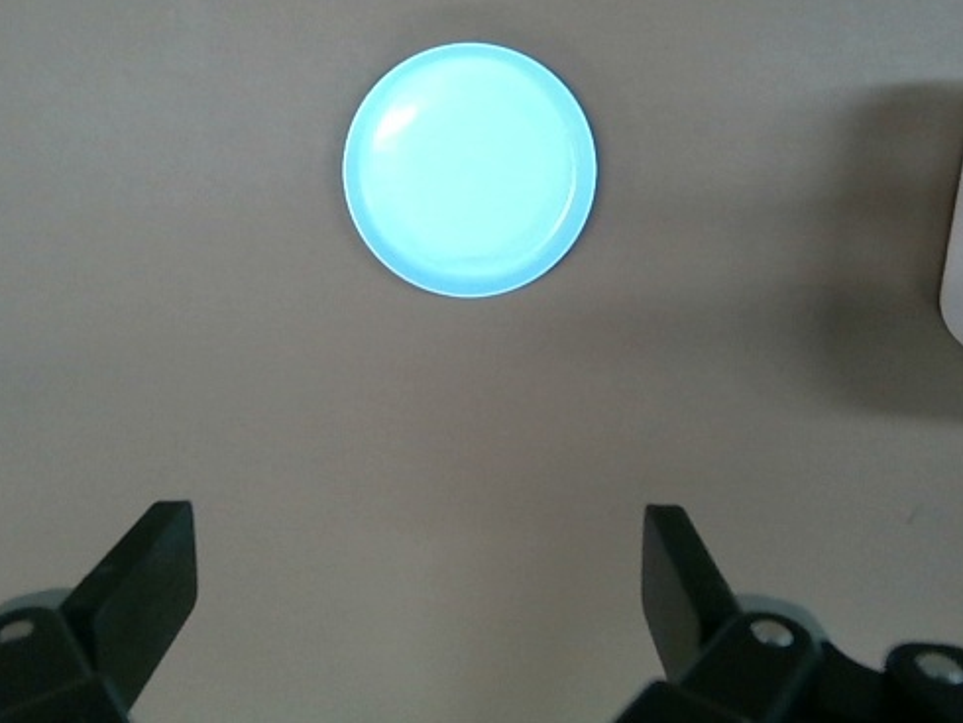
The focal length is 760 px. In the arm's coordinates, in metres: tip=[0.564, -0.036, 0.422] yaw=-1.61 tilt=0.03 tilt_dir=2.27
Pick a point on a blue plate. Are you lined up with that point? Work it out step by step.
Blue plate: at (470, 148)
Where the gripper would land: (467, 280)
Gap right in the picture ≈ 0.005 m
Gap up in the picture ≈ 0.099 m
Picture right, in the arm's axes = (cos(yaw), sin(yaw)) = (cos(-1.61), sin(-1.61)) = (-0.039, -0.999)
Picture up, in the arm's axes = (-sin(yaw), cos(yaw)) = (0.999, -0.039)
Move = gap right × picture right + gap up × picture up = 0.005 × (-0.039, -0.999) + 0.099 × (0.999, -0.039) = (0.099, -0.009) m
New position = tip + move = (0.564, -0.036) + (0.099, -0.009) = (0.663, -0.045) m
Length of the move = √(0.099² + (-0.009)²) = 0.099 m
Lined up (within 0.02 m)? 0.099 ≥ 0.02, so no
